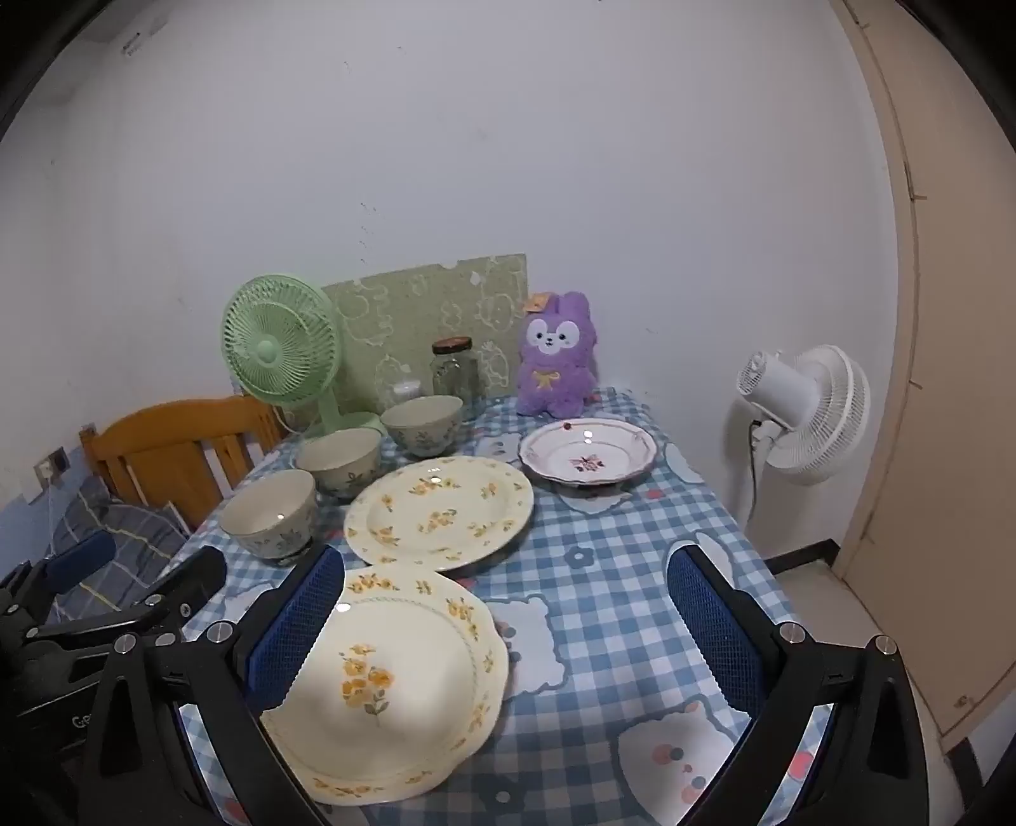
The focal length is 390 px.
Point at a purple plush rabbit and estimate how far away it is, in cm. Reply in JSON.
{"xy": [559, 337], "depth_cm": 63.3}
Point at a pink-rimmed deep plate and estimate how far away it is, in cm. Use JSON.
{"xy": [576, 451], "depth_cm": 53.4}
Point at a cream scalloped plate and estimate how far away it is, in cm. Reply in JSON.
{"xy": [439, 514], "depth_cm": 43.9}
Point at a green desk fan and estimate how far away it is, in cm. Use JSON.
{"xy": [280, 325], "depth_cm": 47.9}
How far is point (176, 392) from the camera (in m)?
0.730
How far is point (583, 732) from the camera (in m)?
0.197
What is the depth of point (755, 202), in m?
0.593
